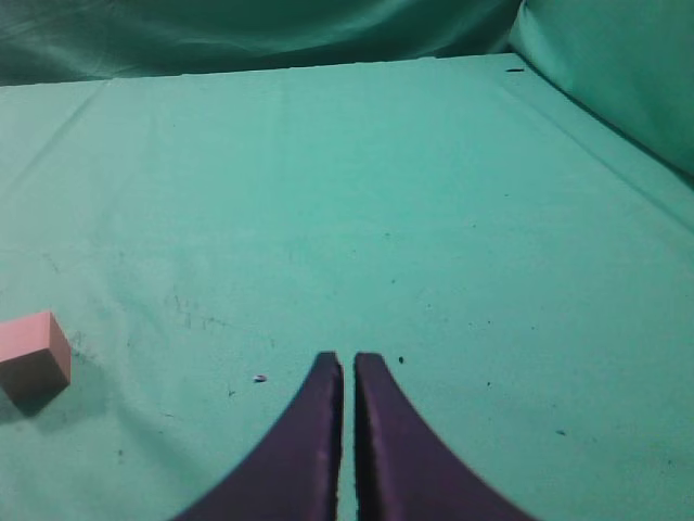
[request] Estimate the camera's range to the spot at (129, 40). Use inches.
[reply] around 27.4 inches
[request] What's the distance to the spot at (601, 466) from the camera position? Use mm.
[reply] around 246 millimetres
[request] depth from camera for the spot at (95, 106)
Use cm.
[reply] around 63.4 centimetres
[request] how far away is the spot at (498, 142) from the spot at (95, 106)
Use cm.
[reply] around 46.4 centimetres
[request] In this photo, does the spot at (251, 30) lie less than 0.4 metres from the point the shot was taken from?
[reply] no
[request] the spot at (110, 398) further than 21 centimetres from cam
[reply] yes
